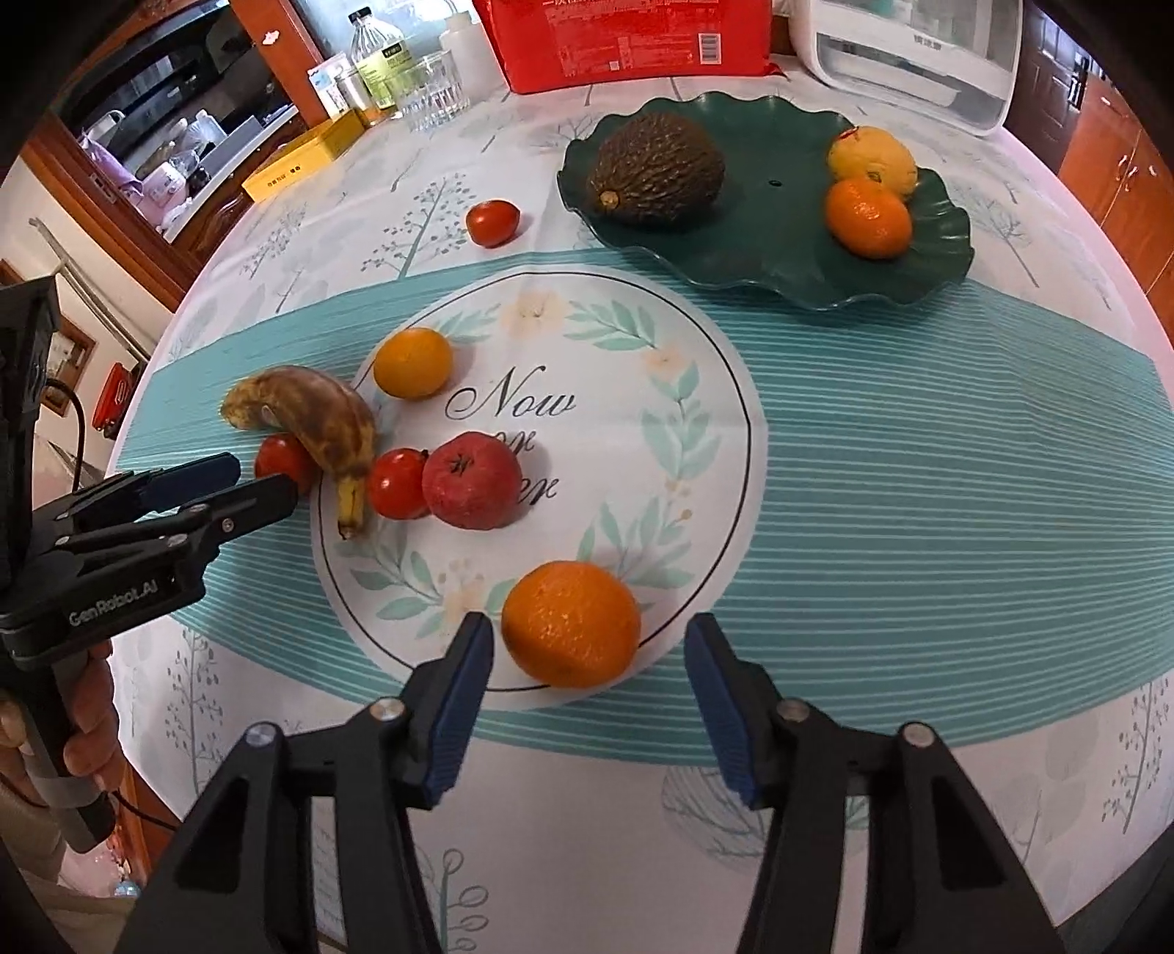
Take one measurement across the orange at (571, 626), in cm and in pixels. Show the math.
Actual size ≈ 3.7 cm
Opposite edges: (571, 561), (571, 688)
Size in pixels = 688 - 561 = 127 px
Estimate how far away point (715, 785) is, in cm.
12.0
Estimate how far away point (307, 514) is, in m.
0.185
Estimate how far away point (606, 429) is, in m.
0.168
